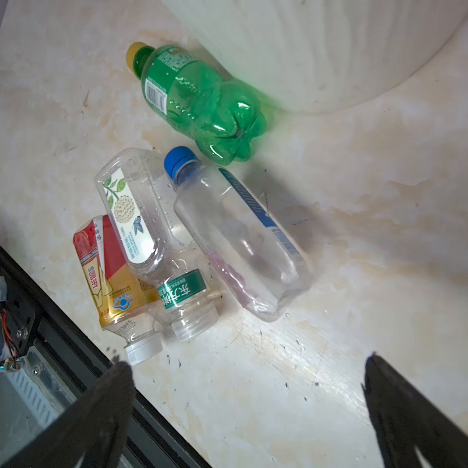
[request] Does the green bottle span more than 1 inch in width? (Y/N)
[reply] Y
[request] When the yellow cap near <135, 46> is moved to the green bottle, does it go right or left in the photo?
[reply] Right
